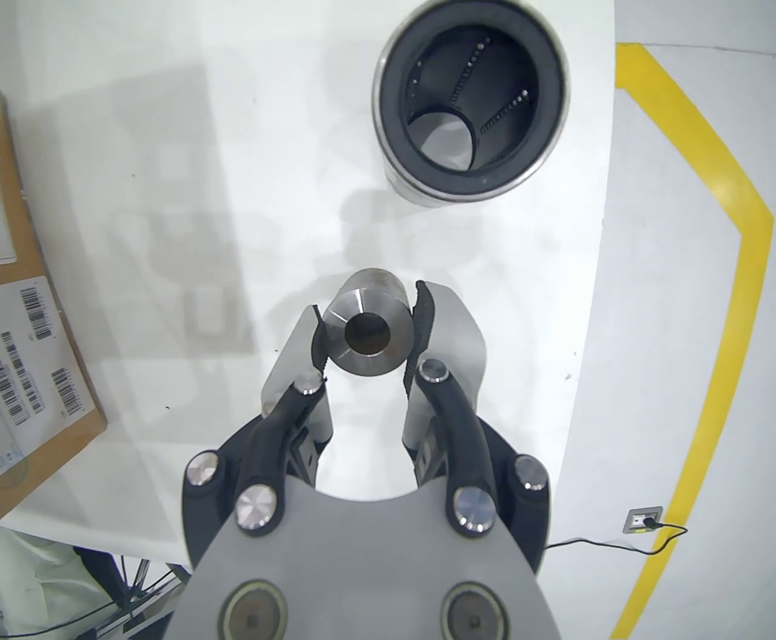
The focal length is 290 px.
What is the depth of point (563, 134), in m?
0.13
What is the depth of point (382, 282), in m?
0.12
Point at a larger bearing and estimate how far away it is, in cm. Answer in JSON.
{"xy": [470, 98], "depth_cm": 10.7}
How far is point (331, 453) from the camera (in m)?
0.20
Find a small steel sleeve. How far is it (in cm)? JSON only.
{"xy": [370, 329], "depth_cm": 11.4}
